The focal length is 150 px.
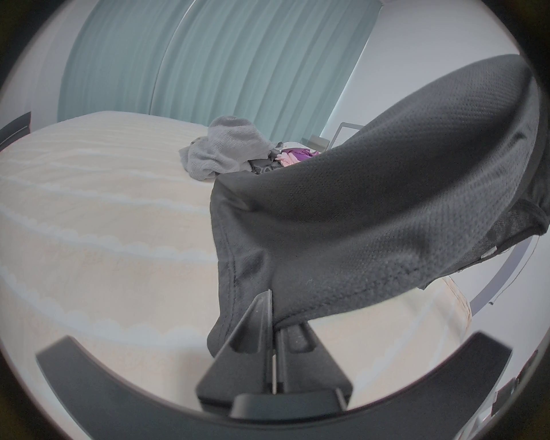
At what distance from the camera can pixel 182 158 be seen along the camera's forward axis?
258mm

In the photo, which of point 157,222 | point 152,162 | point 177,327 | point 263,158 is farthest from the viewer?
point 263,158

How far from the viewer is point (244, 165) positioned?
353 millimetres

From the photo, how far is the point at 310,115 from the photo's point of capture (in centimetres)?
133.6

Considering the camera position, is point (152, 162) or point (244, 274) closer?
point (244, 274)

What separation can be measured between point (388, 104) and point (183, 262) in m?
1.337

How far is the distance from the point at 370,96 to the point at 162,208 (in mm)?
1493

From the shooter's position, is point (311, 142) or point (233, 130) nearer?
point (233, 130)

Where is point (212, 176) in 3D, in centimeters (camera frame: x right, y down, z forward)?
(-11.6, -8.2, 26.2)

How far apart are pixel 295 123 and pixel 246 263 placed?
1.641m

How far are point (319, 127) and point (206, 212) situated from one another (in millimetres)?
1709

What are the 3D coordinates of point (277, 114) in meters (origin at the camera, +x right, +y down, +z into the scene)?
(0.029, -1.028, 1.261)

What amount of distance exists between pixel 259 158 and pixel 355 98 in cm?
133.9

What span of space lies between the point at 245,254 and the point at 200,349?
3.40 inches

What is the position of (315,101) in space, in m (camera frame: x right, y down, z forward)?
(0.416, -1.205, 1.238)

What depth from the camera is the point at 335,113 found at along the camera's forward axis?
1250 millimetres

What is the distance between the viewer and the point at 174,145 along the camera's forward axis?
1.154 ft

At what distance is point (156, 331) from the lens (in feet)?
0.227

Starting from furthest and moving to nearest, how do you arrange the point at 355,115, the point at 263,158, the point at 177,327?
the point at 355,115 > the point at 263,158 > the point at 177,327

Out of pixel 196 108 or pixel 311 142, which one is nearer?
pixel 196 108

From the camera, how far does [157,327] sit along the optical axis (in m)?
0.072

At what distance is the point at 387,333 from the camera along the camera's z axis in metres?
0.126

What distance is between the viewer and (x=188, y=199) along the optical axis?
0.641 feet
